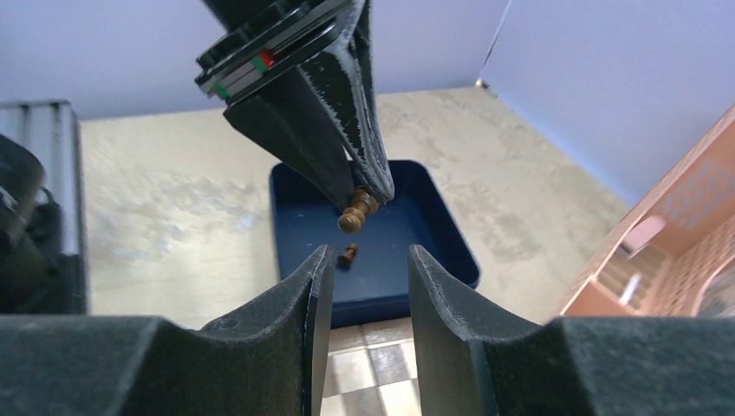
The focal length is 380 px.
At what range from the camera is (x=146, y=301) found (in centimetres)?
33.2

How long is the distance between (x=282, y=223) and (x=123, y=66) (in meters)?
0.313

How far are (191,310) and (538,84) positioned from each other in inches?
27.14

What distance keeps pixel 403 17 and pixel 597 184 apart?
0.425 m

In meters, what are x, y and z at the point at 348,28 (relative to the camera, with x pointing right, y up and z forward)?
(-0.011, 0.077, 0.155)

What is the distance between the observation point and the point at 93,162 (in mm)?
432

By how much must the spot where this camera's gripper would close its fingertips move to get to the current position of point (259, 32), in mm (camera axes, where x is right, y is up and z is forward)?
(-46, 91, 6)

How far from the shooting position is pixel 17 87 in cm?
45.5

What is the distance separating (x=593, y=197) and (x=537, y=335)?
2.088 feet

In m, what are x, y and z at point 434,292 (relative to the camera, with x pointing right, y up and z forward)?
(0.015, -0.020, 0.095)

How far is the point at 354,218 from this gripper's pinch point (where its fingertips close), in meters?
0.033

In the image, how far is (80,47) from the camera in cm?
45.3

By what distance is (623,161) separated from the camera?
60.5cm

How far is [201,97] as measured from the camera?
1.838ft

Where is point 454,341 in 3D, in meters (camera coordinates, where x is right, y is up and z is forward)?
(0.013, -0.021, 0.062)

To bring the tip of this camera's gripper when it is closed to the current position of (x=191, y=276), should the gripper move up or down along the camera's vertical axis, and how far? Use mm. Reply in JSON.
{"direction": "down", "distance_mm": 44}

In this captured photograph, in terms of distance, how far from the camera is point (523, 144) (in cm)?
65.6

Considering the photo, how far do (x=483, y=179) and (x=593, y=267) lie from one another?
0.206m

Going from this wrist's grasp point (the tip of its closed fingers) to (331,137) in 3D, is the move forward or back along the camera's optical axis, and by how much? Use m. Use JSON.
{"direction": "forward", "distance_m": 0.039}

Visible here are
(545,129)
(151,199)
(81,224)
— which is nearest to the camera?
(81,224)

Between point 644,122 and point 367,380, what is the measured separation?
1.855 feet

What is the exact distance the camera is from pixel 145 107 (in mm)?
531

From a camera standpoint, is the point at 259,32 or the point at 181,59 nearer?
the point at 259,32

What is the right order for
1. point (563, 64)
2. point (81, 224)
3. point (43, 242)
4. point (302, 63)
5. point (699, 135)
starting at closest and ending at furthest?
point (302, 63)
point (43, 242)
point (81, 224)
point (699, 135)
point (563, 64)

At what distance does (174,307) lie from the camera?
1.092 feet

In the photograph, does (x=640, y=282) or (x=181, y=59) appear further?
(x=181, y=59)

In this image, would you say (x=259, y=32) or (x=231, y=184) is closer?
(x=259, y=32)
